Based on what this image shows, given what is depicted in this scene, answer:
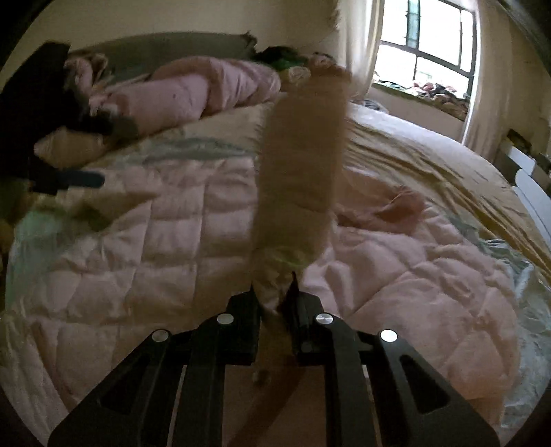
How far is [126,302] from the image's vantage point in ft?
0.48

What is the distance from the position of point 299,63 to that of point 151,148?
1.67m

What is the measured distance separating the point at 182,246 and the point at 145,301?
69mm

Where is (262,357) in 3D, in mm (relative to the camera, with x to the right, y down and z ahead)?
(-8, 92, 128)

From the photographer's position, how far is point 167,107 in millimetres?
585

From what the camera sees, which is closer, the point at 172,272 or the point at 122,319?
the point at 122,319

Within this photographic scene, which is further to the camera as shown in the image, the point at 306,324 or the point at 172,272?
the point at 172,272

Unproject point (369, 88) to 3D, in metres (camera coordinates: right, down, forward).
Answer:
(1.058, -1.528, 1.803)

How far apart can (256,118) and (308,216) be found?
741mm

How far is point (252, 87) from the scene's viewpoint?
857 mm

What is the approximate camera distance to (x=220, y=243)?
8.17 inches

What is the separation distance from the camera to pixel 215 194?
269mm

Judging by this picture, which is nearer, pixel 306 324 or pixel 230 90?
pixel 306 324

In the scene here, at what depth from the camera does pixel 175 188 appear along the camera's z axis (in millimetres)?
275

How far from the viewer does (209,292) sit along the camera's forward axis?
16.5cm

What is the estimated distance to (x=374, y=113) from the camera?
1.06 meters

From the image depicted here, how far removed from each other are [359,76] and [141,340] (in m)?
2.61
